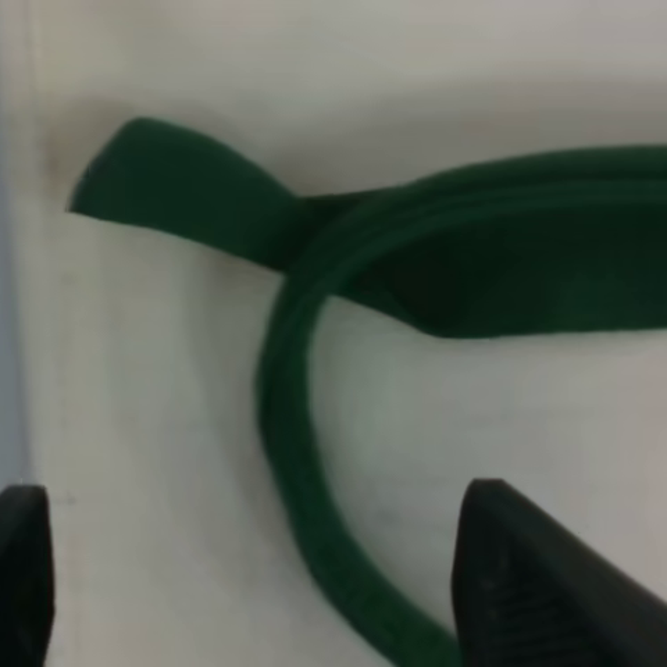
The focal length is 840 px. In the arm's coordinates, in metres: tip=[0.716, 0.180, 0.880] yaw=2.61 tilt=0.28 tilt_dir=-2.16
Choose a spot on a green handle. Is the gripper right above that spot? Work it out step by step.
Green handle: at (286, 385)
Where the gripper would land: (232, 386)
Offset right in the image ≈ 0.016 m
Offset up in the image ≈ 0.001 m
Image right, in the arm's axes = (cos(yaw), sin(yaw)) = (cos(2.61), sin(2.61)) = (-0.862, 0.507)
Image up, in the arm's axes = (-sin(yaw), cos(yaw)) = (-0.507, -0.862)
Move = offset right · image right + offset up · image up = 0.016 · (-0.862, 0.507) + 0.001 · (-0.507, -0.862) = (-0.014, 0.007) m
Goal = tip + move = (0.716, 0.180) + (-0.014, 0.007) = (0.702, 0.187) m
Length of the move = √((-0.014)² + 0.007²) = 0.016 m
Lined up (within 0.02 m)? 0.016 < 0.02, so yes
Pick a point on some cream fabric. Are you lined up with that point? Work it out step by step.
Cream fabric: at (154, 418)
Where the gripper would land: (232, 386)
Offset right in the image ≈ -0.023 m
Offset up in the image ≈ -0.010 m
Image right, in the arm's axes = (cos(yaw), sin(yaw)) = (cos(2.61), sin(2.61)) = (-0.862, 0.507)
Image up, in the arm's axes = (-sin(yaw), cos(yaw)) = (-0.507, -0.862)
Move = offset right · image right + offset up · image up = -0.023 · (-0.862, 0.507) + (-0.010) · (-0.507, -0.862) = (0.025, -0.003) m
Goal = tip + move = (0.716, 0.180) + (0.025, -0.003) = (0.741, 0.177) m
Length of the move = √(0.025² + (-0.003)²) = 0.025 m
Lined up (within 0.02 m)? 0.025 ≥ 0.02, so no
